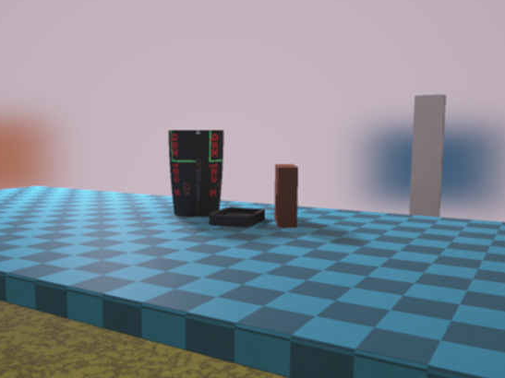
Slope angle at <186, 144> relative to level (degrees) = 89
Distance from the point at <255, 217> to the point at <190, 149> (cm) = 14.9
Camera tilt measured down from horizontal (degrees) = 6
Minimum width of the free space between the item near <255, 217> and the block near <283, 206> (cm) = 1.5
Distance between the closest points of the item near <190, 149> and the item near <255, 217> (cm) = 2.0
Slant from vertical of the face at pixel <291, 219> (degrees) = 0
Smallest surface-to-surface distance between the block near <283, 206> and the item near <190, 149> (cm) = 8.7
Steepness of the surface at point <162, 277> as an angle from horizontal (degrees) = 0
